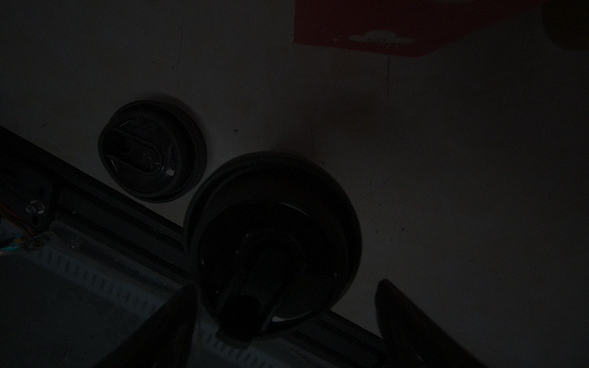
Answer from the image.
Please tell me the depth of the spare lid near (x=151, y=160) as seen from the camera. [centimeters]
It's roughly 18.3 centimetres from the lens.
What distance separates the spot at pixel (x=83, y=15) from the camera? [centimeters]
Estimated at 18.1 centimetres.
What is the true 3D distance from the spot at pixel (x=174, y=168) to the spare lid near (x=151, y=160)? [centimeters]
Roughly 2.3 centimetres.
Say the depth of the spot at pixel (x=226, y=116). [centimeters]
About 19.6 centimetres.
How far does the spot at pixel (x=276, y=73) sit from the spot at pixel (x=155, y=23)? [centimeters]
Roughly 11.3 centimetres.
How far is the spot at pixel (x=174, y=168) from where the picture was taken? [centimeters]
18.2 centimetres, roughly.
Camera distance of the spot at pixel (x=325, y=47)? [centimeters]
The camera is 17.7 centimetres from the spot at pixel (x=325, y=47).
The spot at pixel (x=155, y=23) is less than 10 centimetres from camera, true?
no
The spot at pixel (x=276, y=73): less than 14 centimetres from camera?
no
